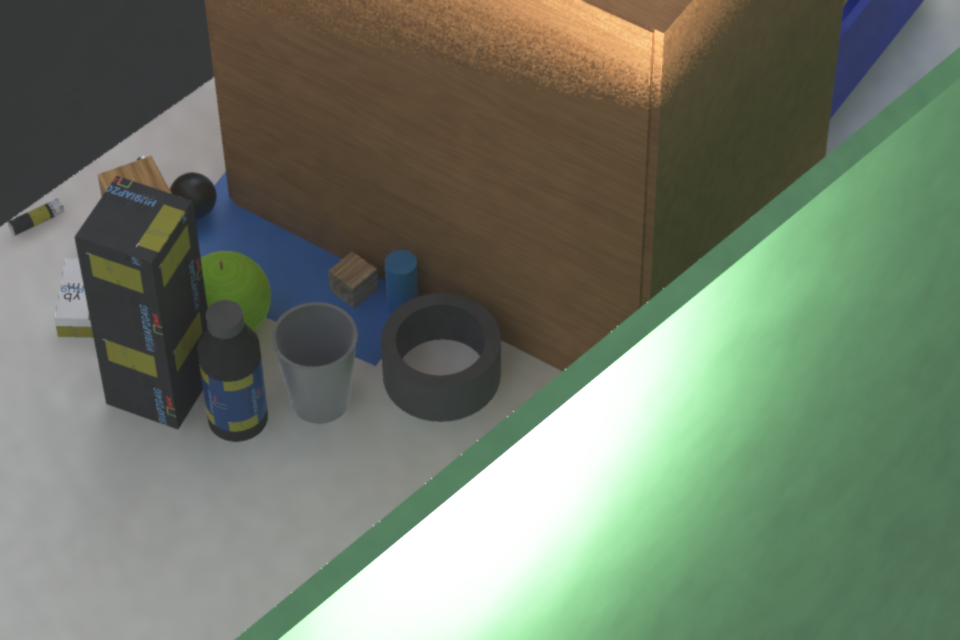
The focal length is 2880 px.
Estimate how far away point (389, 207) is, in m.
2.447
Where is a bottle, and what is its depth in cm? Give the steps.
Location: (232, 374)
Edge pixels: (201, 374), (262, 366)
Span in pixels = sqrt((262 - 201)**2 + (374 - 366)**2) = 62 px
Physical span ~ 5.0 cm
Distance from the camera = focal length * physical span / span in pixels = 2880 * 5.0 / 62 = 232.3 cm
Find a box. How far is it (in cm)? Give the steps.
Location: (145, 299)
Edge pixels: (88, 310), (205, 294)
Span in pixels = sqrt((205 - 88)**2 + (310 - 294)**2) = 118 px
Physical span ~ 9.9 cm
Distance from the camera = focal length * physical span / span in pixels = 2880 * 9.9 / 118 = 241.6 cm
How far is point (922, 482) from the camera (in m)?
2.571
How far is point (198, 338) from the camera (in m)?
2.410
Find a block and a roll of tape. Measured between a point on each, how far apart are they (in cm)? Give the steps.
Block: pixel (353, 279), depth ~ 249.5 cm
Roll of tape: pixel (441, 325), depth ~ 247.6 cm
Difference in the image plane ~ 8.6 cm
Depth difference = 249.5 - 247.6 = 1.9 cm
Straight-line distance = sqrt(difference in the image plane**2 + depth difference**2) = sqrt(8.6**2 + 1.9**2) = 8.8 cm
